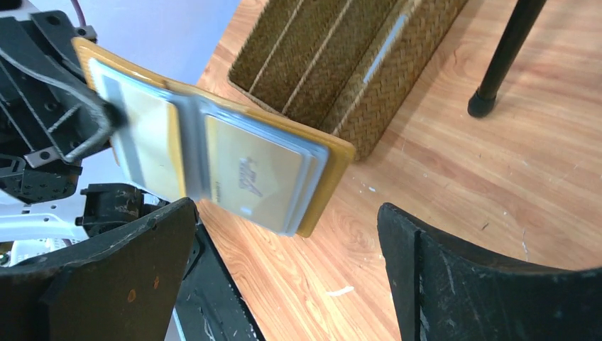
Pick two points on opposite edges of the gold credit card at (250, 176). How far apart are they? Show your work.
True size ≈ 5.5 cm
Edge pixels: (208, 158), (294, 195)
Size in the image = √((294 - 208)² + (195 - 158)²) = 94 px
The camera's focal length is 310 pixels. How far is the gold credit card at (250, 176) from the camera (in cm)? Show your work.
Depth = focal length × true size / size in the image = 310 × 5.5 / 94 = 18.1 cm
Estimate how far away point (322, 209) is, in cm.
18.1
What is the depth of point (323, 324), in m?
0.303
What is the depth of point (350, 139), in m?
0.292
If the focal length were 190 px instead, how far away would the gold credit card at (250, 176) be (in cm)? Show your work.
Depth = focal length × true size / size in the image = 190 × 5.5 / 94 = 11.1 cm
